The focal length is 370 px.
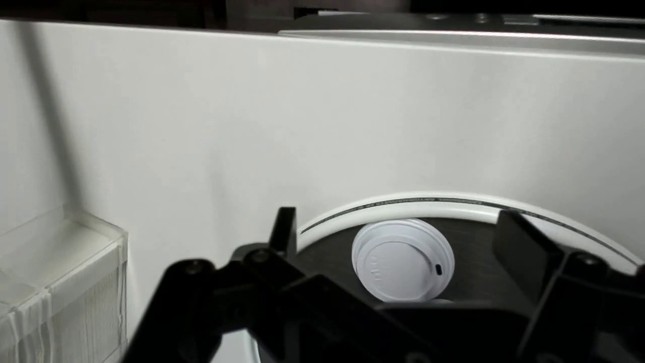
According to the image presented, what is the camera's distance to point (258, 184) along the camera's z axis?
0.387 metres

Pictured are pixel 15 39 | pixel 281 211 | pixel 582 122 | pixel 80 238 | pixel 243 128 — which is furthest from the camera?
pixel 80 238

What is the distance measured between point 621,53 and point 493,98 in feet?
0.289

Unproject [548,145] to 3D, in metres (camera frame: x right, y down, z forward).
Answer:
(0.175, -0.029, 0.289)

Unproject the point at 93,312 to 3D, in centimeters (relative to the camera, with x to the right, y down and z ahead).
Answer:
(-29.6, 16.6, 47.5)

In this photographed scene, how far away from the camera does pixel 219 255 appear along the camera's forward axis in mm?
437

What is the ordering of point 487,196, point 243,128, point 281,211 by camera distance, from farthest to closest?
point 243,128
point 487,196
point 281,211

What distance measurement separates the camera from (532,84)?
0.278 meters

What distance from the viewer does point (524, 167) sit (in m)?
0.300

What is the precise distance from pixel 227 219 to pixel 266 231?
49 mm

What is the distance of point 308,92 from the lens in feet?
1.097

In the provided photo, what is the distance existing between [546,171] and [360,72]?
170 mm

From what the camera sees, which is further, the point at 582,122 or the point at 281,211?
the point at 582,122

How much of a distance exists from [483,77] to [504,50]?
0.024 metres

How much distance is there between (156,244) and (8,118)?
0.244m

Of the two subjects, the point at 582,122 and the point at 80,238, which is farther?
the point at 80,238

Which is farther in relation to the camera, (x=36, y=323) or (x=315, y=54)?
(x=36, y=323)

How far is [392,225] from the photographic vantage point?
334mm

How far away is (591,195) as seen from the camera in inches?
11.46

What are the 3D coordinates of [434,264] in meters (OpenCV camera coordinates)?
(0.097, 0.072, 0.327)

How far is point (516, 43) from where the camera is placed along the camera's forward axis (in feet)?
1.007

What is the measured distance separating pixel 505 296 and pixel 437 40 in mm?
223

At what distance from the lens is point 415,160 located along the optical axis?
1.070ft
